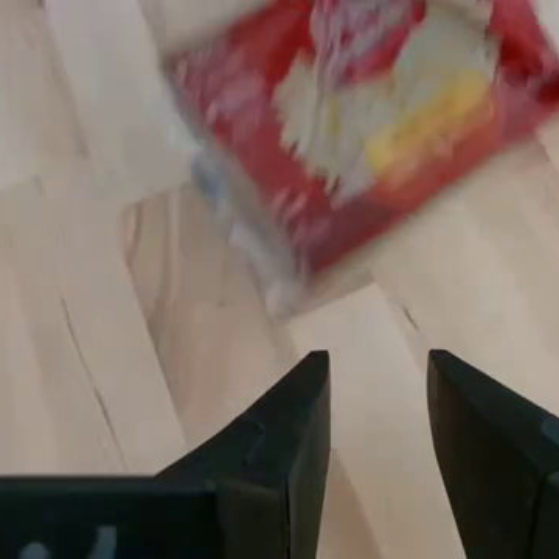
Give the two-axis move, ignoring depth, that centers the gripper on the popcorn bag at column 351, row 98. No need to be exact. 0 cm left; 5 cm up
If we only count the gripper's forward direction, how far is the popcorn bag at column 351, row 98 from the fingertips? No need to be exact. Approximately 14 cm
